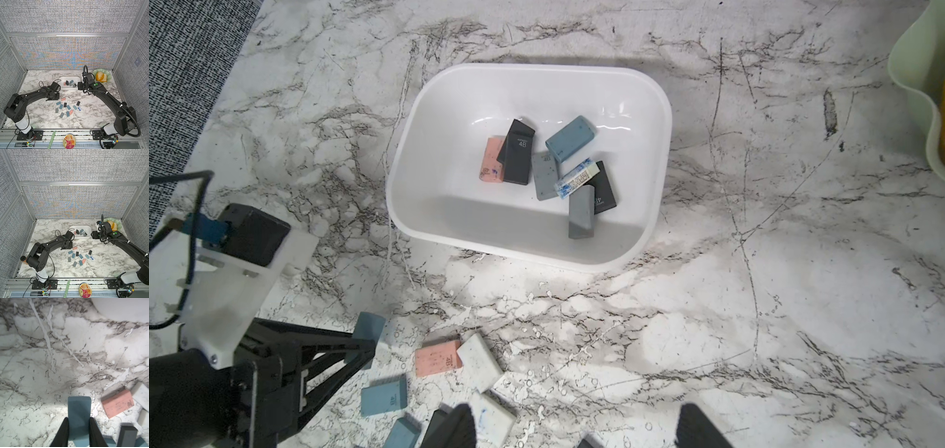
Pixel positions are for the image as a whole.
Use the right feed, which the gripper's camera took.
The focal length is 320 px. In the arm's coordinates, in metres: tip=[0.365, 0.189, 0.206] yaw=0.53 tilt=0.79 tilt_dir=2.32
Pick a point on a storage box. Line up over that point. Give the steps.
Storage box: at (528, 68)
Where the gripper would land: (626, 378)
Offset right in the image ~ -0.074 m
Offset up in the image ~ 0.250 m
Image right, in the arm's axes = (cos(yaw), sin(yaw)) = (cos(0.53), sin(0.53)) = (0.863, 0.506)
Image up, in the arm's axes = (-sin(yaw), cos(yaw)) = (-0.506, 0.863)
Move = offset right * image right + offset up * image up = -0.074 * (0.863, 0.506) + 0.250 * (-0.506, 0.863) = (-0.190, 0.178) m
Target = tip + move = (0.365, 0.189) + (-0.190, 0.178) = (0.175, 0.367) m
Length of the move = sqrt((-0.190)**2 + 0.178**2) = 0.260 m
Lined up before moving (within 0.02 m)? 0.260 >= 0.02, so no
